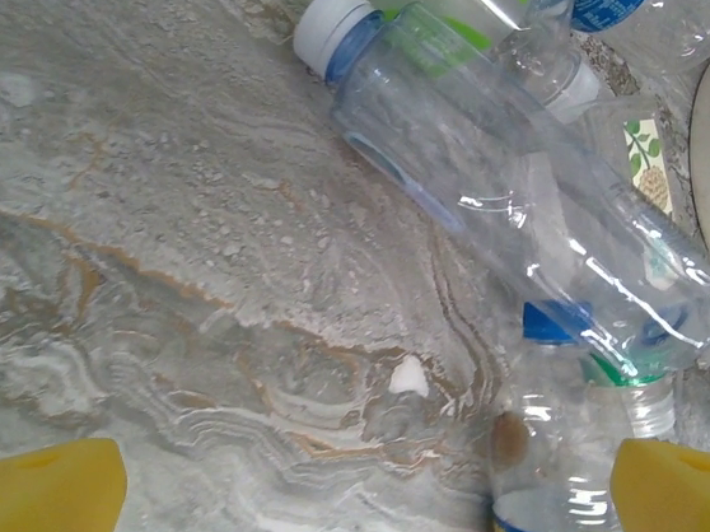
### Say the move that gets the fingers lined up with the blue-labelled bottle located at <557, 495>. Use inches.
3.2 inches right; 3.9 inches down.

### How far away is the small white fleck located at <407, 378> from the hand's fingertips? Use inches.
5.2 inches.

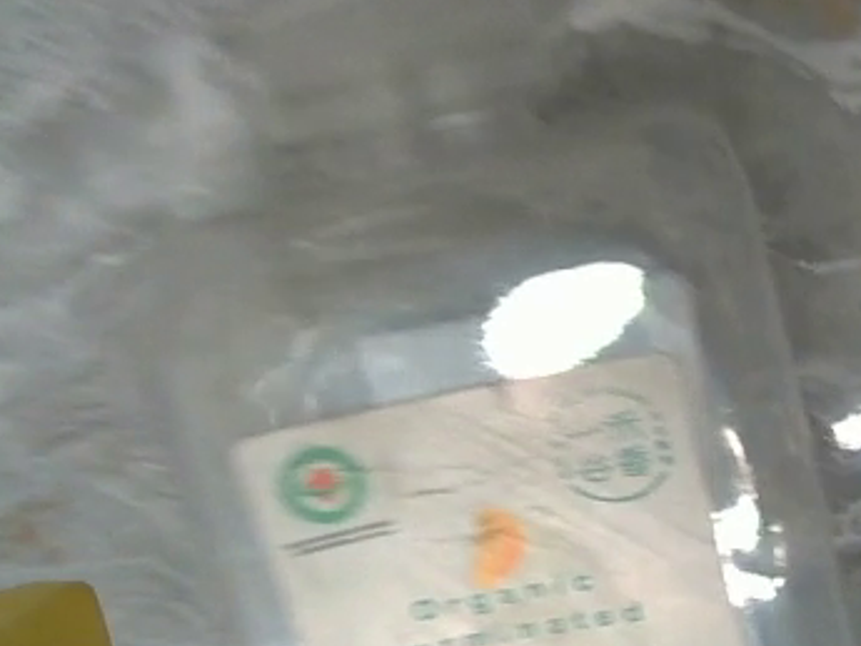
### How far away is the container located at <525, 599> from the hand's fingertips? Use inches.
1.6 inches.

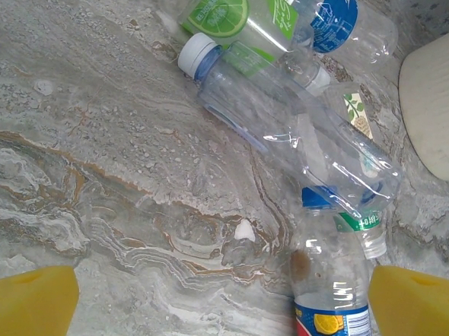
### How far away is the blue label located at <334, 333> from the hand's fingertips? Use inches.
6.7 inches.

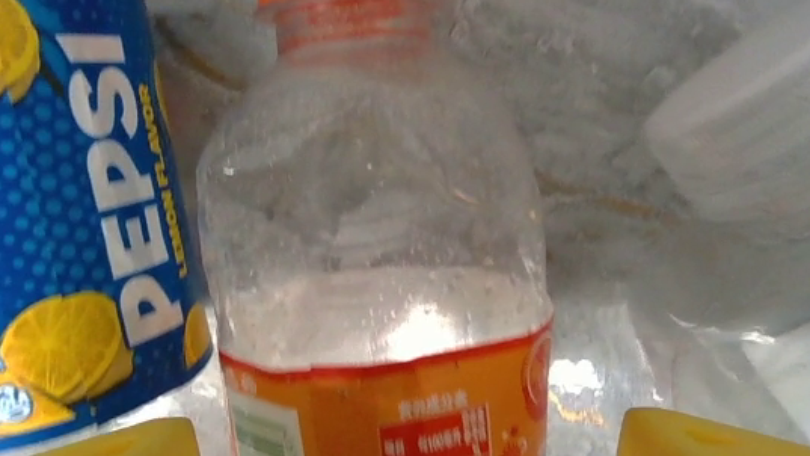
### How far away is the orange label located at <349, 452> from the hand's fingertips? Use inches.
0.8 inches.

